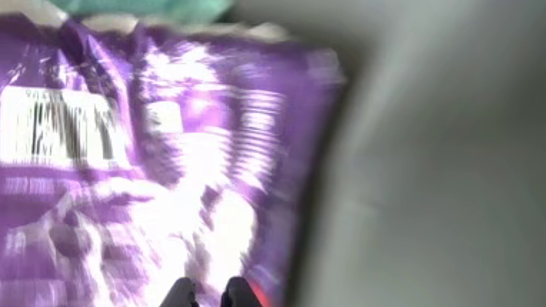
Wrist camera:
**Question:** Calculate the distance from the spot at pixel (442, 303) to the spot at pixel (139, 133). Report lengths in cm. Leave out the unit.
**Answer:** 14.2

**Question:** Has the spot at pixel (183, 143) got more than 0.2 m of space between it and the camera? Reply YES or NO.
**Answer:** NO

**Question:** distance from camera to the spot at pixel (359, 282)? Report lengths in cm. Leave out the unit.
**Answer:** 20.3

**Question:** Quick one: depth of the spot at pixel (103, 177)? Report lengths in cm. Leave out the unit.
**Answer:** 15.7

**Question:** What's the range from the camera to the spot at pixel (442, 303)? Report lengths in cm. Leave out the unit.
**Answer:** 20.3

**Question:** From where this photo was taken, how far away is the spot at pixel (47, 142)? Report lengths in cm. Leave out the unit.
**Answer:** 15.0

